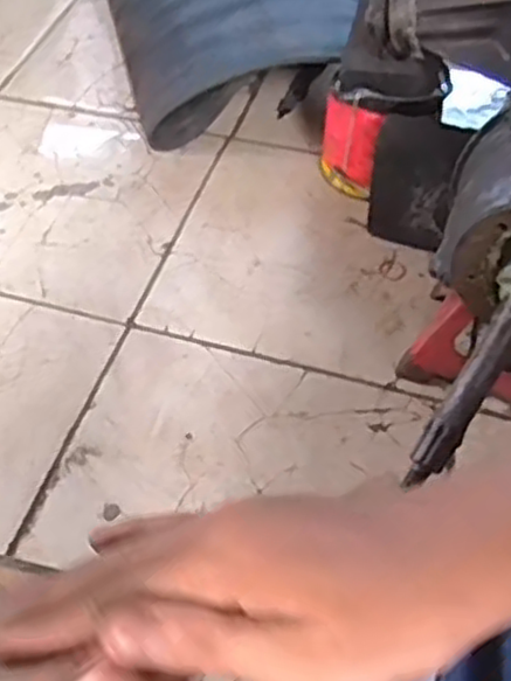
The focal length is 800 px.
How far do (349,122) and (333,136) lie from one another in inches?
1.95

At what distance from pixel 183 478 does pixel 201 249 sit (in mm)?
360

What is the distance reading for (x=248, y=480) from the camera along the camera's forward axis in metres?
0.847

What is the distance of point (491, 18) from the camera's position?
905 mm

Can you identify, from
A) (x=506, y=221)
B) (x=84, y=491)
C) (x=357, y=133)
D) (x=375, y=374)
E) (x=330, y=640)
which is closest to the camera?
(x=330, y=640)

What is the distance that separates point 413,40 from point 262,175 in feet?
0.955

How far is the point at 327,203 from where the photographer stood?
115.5 centimetres

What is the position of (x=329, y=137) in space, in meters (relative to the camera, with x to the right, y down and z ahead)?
(0.100, -0.281, 1.143)

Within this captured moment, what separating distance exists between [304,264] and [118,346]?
10.63 inches

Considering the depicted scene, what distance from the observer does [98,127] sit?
1257 mm

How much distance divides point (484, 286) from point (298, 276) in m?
0.416

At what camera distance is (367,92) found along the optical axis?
1.052 m

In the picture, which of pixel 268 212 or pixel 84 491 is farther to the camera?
pixel 268 212

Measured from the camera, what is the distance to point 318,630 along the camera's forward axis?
0.734 feet

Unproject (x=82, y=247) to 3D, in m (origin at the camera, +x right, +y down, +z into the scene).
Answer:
(-0.235, -0.126, 1.077)

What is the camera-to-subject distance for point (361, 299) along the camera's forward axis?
1037 millimetres

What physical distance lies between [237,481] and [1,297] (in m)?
0.408

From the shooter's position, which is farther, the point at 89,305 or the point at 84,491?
the point at 89,305

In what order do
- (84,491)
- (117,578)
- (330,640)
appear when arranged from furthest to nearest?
(84,491)
(117,578)
(330,640)

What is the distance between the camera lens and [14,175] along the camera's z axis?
3.857 feet

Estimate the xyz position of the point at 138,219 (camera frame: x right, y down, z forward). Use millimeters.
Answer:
(-165, -170, 1126)

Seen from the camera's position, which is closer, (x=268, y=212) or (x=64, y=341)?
(x=64, y=341)

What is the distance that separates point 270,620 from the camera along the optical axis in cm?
22.8
